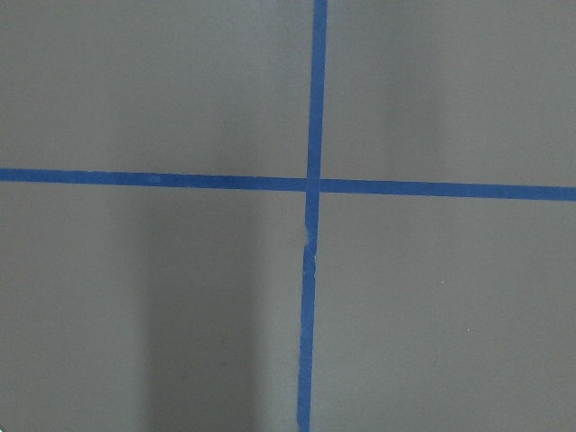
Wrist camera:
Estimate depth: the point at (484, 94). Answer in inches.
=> The point at (484, 94) sits about 12.0 inches away.
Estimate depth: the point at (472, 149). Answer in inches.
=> The point at (472, 149) sits about 12.0 inches away.
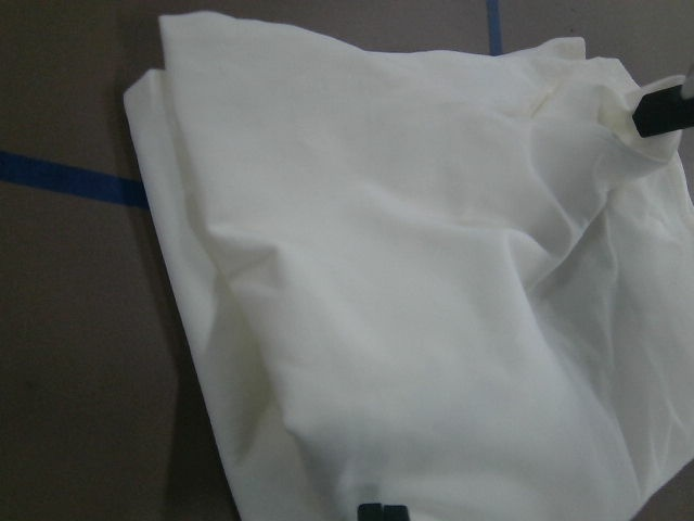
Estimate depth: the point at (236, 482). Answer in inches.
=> The point at (236, 482) sits about 6.5 inches away.
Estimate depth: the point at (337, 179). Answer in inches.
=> The point at (337, 179) sits about 8.1 inches away.
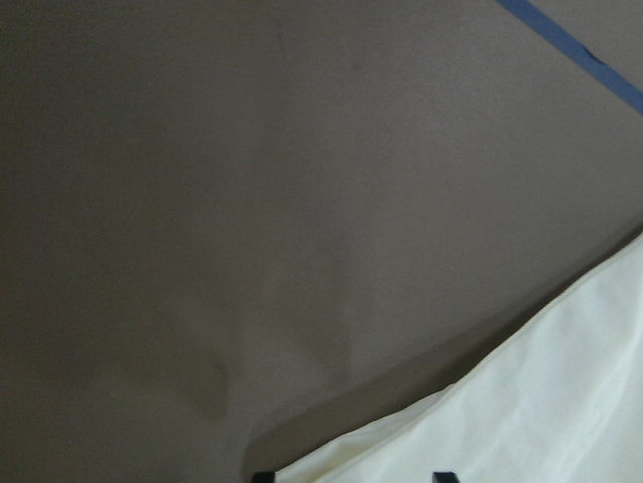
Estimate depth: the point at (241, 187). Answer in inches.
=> The point at (241, 187) sits about 7.0 inches away.
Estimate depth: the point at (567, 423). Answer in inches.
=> The point at (567, 423) sits about 8.9 inches away.
